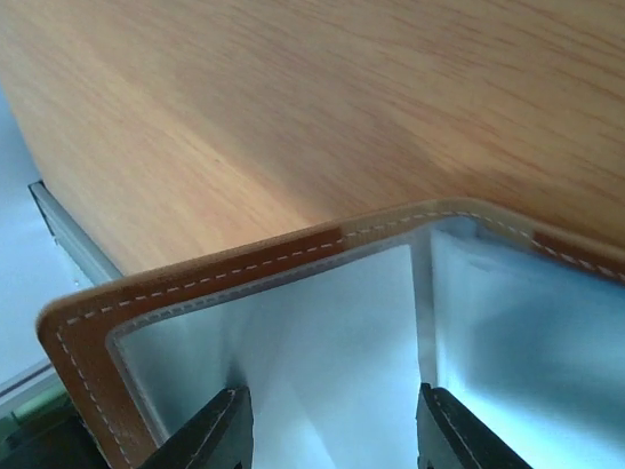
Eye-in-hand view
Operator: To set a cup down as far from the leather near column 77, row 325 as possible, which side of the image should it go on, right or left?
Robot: right
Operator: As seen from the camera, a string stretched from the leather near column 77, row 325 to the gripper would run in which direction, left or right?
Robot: right
